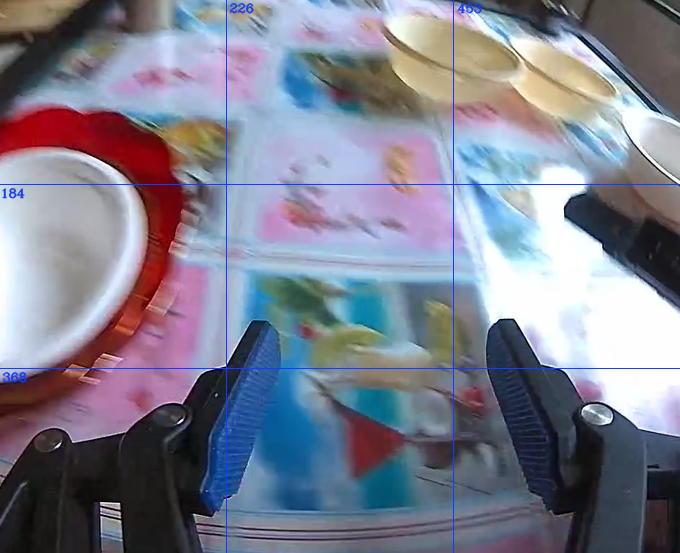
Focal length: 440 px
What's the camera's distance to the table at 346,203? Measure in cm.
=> 28.4
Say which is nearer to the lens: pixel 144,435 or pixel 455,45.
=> pixel 144,435
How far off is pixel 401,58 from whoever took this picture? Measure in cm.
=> 35.1
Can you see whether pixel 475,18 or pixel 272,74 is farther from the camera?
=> pixel 475,18
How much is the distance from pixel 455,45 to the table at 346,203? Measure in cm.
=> 26.8
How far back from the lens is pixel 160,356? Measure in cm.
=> 19.9
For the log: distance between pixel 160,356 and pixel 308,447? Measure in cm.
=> 8.1
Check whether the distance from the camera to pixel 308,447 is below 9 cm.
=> no
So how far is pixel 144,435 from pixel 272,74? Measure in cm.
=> 36.7
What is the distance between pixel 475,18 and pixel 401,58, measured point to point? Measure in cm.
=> 37.4
